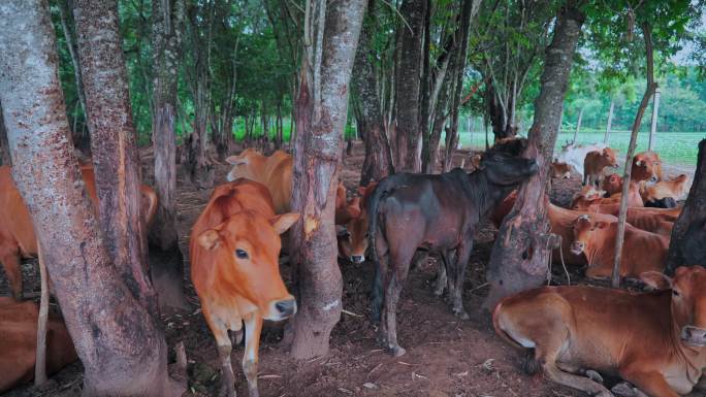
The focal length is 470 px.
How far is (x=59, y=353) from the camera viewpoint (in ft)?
14.1

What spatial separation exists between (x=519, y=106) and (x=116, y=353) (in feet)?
70.8

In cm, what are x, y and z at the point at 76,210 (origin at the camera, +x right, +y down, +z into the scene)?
(-184, 8, 315)

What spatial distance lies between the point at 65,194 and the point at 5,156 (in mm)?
4749

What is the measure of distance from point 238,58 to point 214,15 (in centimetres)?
416

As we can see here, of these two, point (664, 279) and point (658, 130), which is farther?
point (658, 130)

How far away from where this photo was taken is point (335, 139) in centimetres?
423

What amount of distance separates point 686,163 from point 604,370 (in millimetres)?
19921

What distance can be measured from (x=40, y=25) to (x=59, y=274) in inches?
62.9

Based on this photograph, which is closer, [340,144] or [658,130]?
[340,144]

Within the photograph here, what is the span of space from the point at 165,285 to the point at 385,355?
2.67 m

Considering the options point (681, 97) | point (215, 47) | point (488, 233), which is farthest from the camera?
point (681, 97)

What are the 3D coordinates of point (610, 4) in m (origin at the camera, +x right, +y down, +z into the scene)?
(2.82, -2.12, 5.19)

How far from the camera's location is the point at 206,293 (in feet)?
12.5

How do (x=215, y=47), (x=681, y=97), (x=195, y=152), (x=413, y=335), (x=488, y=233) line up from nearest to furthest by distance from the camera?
(x=413, y=335)
(x=488, y=233)
(x=195, y=152)
(x=215, y=47)
(x=681, y=97)

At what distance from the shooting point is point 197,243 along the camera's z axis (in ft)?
12.4

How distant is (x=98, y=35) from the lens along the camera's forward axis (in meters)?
3.69

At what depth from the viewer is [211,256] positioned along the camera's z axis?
3758 millimetres

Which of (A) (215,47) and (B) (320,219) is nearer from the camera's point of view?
(B) (320,219)

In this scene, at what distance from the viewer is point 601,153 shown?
14.6 m

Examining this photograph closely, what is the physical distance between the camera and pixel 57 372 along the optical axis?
4.30 m

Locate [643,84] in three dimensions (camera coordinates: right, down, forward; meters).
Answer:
(36.46, -14.38, 59.50)

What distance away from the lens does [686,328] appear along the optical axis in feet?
12.1
